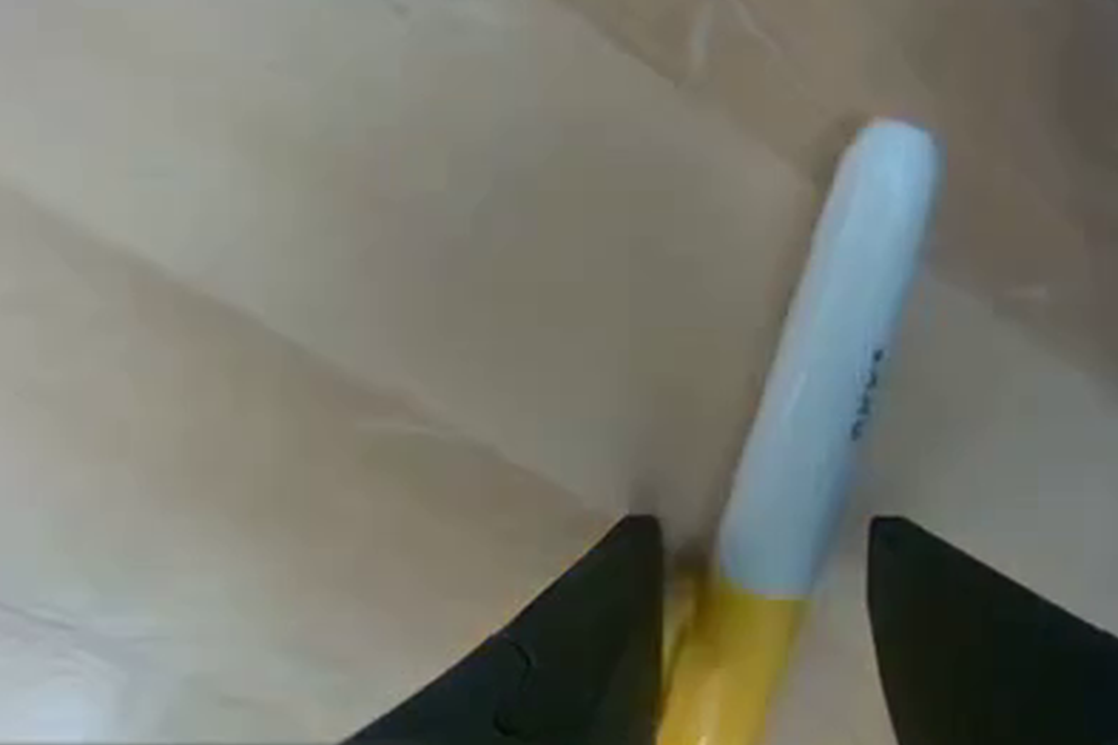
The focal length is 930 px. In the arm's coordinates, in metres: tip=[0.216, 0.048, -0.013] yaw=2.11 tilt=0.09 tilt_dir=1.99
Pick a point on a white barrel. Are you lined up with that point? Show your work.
White barrel: at (783, 501)
Where the gripper would land: (767, 548)
Gap right in the image ~ 0.001 m
Gap up in the image ~ 0.008 m
Image right, in the arm's axes = (cos(yaw), sin(yaw)) = (cos(2.11), sin(2.11)) = (-0.513, 0.858)
Image up, in the arm's axes = (-sin(yaw), cos(yaw)) = (-0.858, -0.513)
Move = gap right * image right + gap up * image up = 0.001 * (-0.513, 0.858) + 0.008 * (-0.858, -0.513) = (-0.007, -0.003) m
Target = tip + move = (0.216, 0.048) + (-0.007, -0.003) = (0.209, 0.045) m
Distance to move = sqrt((-0.007)**2 + (-0.003)**2) = 0.008 m
Lined up (within 0.02 m)? 0.008 < 0.02, so yes
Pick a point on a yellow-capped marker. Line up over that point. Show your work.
Yellow-capped marker: at (735, 629)
Where the gripper would land: (767, 548)
Gap right in the image ~ -0.004 m
Gap up in the image ~ -0.009 m
Image right, in the arm's axes = (cos(yaw), sin(yaw)) = (cos(2.11), sin(2.11)) = (-0.513, 0.858)
Image up, in the arm's axes = (-sin(yaw), cos(yaw)) = (-0.858, -0.513)
Move = gap right * image right + gap up * image up = -0.004 * (-0.513, 0.858) + (-0.009) * (-0.858, -0.513) = (0.010, 0.001) m
Target = tip + move = (0.216, 0.048) + (0.010, 0.001) = (0.226, 0.049) m
Distance to move = sqrt(0.010**2 + 0.001**2) = 0.010 m
Lined up already (within 0.02 m)? 0.010 < 0.02, so yes
